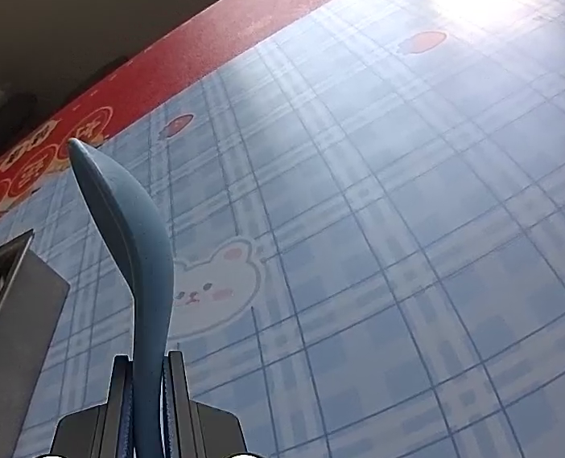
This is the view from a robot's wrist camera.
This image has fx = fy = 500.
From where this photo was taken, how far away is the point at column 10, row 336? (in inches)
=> 8.3in.
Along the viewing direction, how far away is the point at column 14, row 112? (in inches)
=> 40.6in.
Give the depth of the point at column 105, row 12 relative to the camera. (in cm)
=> 112.9cm.
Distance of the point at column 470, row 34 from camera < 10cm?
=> No.
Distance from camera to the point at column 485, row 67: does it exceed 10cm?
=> Yes.
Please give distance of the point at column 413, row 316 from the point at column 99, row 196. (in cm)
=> 10.3cm.
